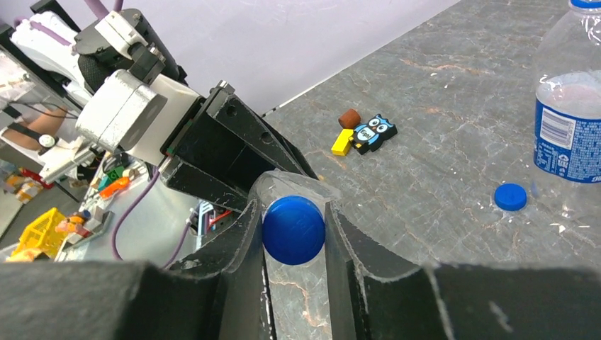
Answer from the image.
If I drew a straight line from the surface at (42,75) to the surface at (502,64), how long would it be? approx 68.7 centimeters
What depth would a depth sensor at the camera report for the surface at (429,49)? The depth is 59.5 centimeters.
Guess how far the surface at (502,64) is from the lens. Depth: 48.0 centimeters.
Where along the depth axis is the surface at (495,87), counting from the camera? 45.6 centimeters or so.
